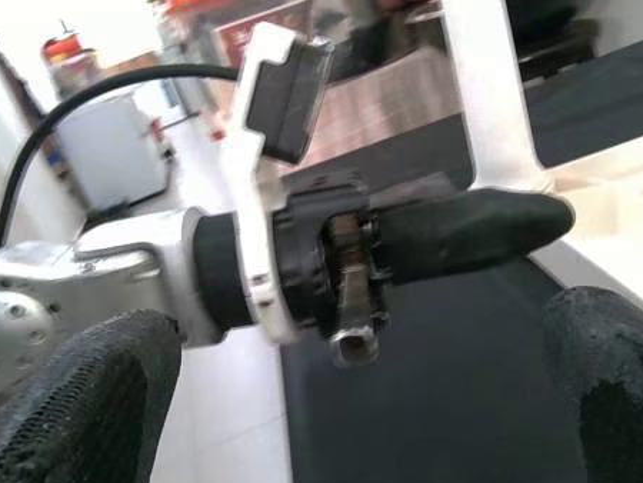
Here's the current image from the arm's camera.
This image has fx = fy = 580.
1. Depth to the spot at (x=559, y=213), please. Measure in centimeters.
20.7
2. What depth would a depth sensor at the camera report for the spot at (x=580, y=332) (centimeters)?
8.6
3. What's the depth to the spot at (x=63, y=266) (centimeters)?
21.0
